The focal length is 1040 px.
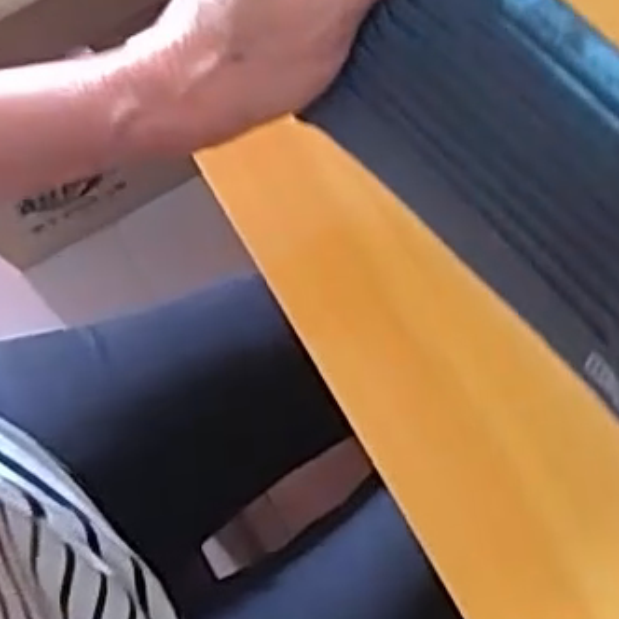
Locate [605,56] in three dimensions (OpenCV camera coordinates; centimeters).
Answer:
(8.5, -7.2, 28.3)

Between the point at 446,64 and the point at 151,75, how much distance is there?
3.37 inches

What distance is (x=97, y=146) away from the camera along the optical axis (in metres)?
0.320

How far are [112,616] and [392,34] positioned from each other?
0.859 feet

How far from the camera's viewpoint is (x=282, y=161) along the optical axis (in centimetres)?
50.4

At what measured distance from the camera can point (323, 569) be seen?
51.2cm

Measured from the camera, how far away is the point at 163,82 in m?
0.304

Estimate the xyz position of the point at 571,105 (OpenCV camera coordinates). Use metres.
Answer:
(0.075, -0.059, 0.287)

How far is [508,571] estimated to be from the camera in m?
0.427

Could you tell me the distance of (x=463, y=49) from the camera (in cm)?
29.3

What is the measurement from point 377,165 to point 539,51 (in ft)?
0.199

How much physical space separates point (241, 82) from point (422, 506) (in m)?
0.219

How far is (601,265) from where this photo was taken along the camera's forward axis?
0.937 feet

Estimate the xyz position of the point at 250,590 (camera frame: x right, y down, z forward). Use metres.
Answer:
(-0.026, 0.135, 0.536)

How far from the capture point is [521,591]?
0.424 metres

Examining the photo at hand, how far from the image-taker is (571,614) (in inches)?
16.43
